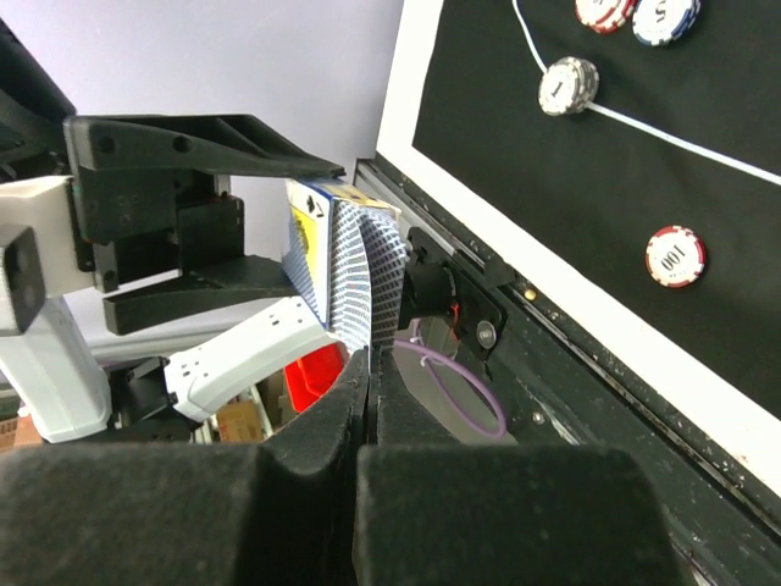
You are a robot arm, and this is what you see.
From the viewpoint of this photo, the chip at x=676, y=249 is 326 mm away.
From the image, the width of the chip at x=676, y=249 is estimated at 38 mm.
